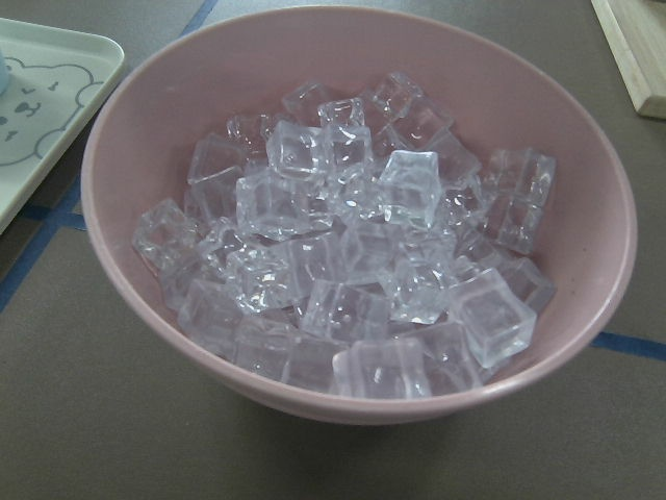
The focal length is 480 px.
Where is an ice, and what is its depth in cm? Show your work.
Pixel: (376, 370)
Edges: (334, 372), (423, 367)
Size in pixels = √((423 − 334)² + (372 − 367)²) = 89 px
Real size ≈ 2.8 cm
Distance = focal length × real size ÷ size in pixels = 480 × 2.8 ÷ 89 = 15.1 cm
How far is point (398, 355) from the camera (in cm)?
15.3
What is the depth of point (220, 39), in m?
0.22
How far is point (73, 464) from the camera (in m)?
0.20
